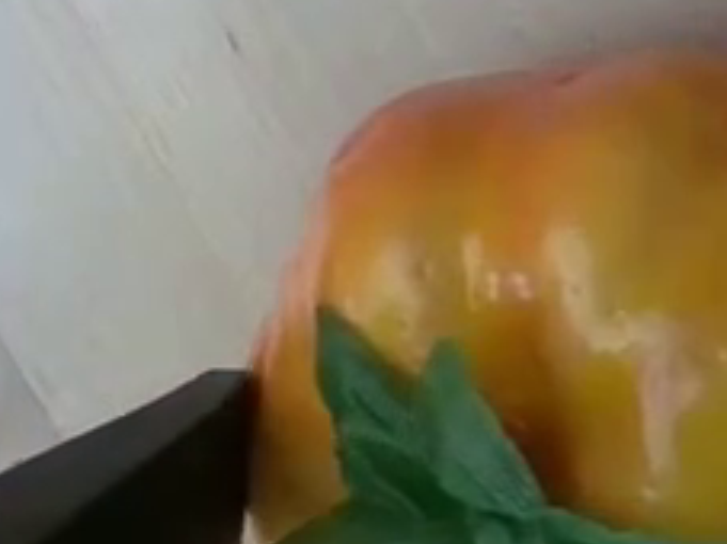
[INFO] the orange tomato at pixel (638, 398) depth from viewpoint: 0.081 m.
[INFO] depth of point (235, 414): 0.101 m.
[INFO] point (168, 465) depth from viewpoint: 0.087 m.
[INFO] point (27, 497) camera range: 0.079 m.
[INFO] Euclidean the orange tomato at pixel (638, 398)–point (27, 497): 0.046 m.
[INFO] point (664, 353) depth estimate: 0.080 m.
